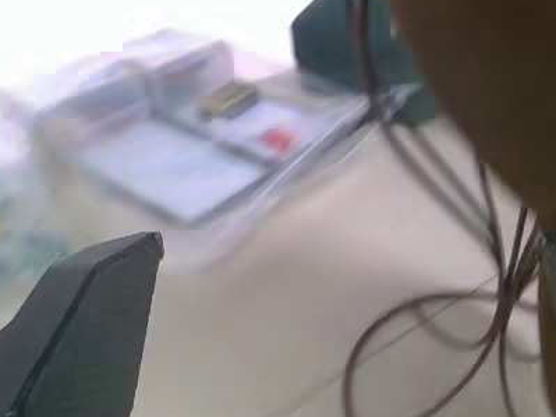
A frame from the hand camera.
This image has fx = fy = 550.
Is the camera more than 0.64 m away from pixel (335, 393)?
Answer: No.
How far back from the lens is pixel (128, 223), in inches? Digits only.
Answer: 17.3
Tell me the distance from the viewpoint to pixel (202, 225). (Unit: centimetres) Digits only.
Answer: 42.6
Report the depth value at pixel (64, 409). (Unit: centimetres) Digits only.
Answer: 6.5
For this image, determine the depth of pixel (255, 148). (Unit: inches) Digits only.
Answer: 19.4
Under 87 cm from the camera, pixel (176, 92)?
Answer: Yes.
